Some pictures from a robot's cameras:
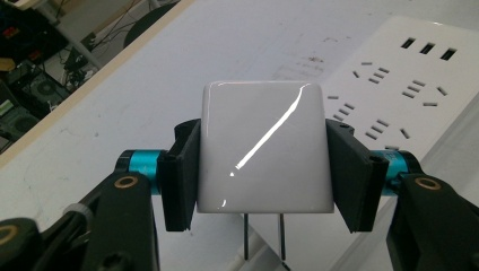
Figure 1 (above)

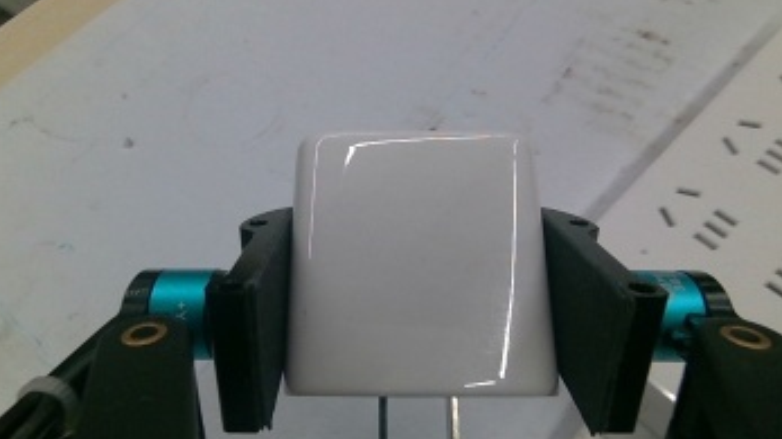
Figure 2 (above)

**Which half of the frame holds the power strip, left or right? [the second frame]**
right

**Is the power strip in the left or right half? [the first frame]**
right

